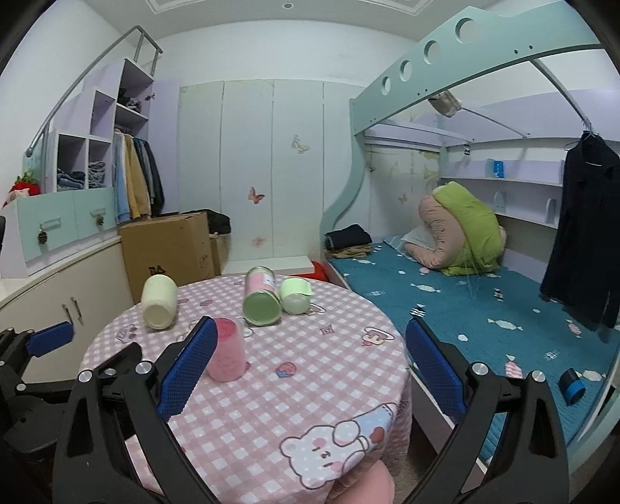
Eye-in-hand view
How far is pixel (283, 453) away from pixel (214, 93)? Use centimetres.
204.0 centimetres

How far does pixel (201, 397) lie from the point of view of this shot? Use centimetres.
23.1 centimetres

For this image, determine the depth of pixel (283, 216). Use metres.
1.808 metres

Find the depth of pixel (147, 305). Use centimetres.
34.1 centimetres

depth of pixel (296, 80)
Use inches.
60.4 inches

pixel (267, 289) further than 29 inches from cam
no

